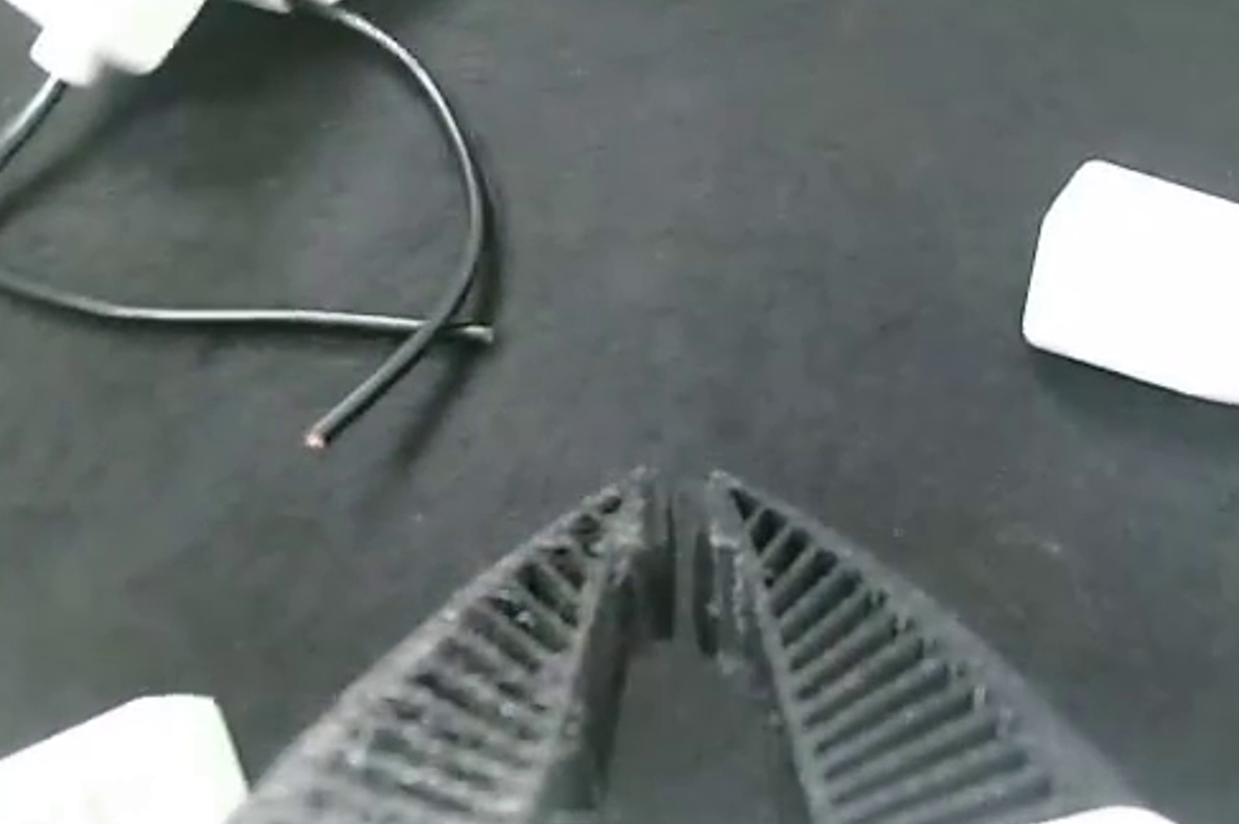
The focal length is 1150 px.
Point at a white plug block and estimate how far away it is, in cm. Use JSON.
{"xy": [1171, 286], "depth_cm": 19.0}
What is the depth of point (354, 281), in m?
0.21
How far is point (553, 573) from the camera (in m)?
0.11
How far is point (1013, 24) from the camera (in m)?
0.24
